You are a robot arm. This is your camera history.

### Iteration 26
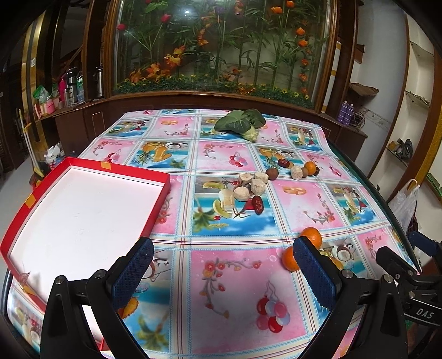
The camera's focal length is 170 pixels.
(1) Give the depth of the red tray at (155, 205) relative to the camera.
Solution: Approx. 9.2 inches
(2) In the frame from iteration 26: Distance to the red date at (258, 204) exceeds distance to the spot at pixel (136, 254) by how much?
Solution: Approx. 7.9 inches

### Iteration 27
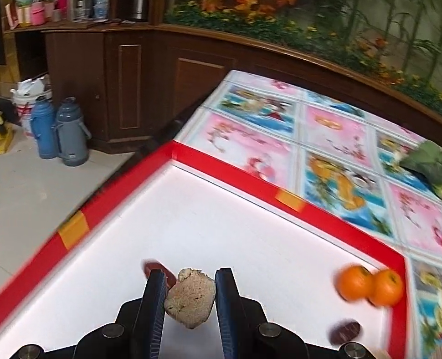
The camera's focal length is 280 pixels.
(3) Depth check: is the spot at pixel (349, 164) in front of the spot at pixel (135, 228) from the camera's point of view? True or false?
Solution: False
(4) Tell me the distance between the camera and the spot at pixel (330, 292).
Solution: Approx. 8.8 inches

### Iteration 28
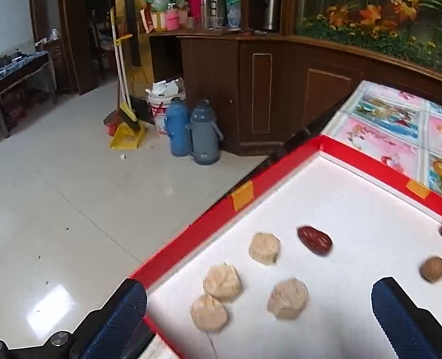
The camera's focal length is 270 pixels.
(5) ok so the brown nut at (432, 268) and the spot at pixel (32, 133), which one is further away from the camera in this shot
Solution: The spot at pixel (32, 133)
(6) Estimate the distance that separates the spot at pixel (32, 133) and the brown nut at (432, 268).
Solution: Approx. 128.1 inches
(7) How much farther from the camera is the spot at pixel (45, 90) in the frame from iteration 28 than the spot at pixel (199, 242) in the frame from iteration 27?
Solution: 109.4 inches
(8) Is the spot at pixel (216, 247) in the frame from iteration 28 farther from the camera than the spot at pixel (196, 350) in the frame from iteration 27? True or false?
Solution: True
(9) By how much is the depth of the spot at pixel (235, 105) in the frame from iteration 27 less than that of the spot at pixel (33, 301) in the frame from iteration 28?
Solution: 22.1 inches
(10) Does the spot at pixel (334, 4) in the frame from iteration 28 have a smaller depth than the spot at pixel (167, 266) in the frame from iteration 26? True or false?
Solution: False
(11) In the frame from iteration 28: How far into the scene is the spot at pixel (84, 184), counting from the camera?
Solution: Approx. 67.5 inches
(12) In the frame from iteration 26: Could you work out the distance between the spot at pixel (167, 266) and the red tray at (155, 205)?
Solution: Approx. 3.5 inches
